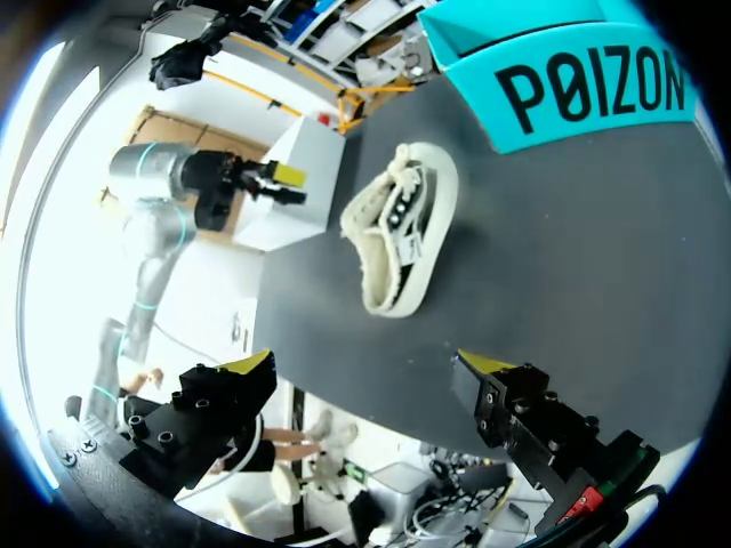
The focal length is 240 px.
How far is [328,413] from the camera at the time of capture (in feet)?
4.784

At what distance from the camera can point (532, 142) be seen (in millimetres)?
224

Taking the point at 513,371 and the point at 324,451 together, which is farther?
the point at 324,451

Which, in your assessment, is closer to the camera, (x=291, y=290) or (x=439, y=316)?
(x=439, y=316)

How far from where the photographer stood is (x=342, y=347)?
0.412 m

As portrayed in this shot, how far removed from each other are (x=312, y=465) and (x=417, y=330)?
1.870 meters

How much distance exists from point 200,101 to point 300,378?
2169 millimetres

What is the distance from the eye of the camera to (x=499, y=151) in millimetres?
262

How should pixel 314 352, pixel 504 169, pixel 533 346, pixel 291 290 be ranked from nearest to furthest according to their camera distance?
pixel 533 346 < pixel 504 169 < pixel 314 352 < pixel 291 290

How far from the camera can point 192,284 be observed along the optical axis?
1.270 m

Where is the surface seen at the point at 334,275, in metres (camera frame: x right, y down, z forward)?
(-0.063, 0.010, 0.480)

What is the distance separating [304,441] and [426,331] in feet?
5.386

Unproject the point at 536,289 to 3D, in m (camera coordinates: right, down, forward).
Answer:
(0.180, 0.020, 0.210)

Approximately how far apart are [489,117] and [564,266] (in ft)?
0.614

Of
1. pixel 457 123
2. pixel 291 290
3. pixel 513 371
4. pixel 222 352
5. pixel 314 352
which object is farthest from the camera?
pixel 222 352

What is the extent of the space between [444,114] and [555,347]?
409 mm

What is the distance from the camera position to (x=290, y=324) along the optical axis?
22.55 inches

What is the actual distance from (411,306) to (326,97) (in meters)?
2.293

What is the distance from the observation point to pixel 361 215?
31.4 cm

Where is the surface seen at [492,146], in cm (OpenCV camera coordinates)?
(18.1, -17.7, 27.7)

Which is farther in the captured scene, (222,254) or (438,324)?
(222,254)

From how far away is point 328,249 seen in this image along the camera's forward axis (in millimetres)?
520

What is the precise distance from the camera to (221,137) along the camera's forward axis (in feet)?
4.326
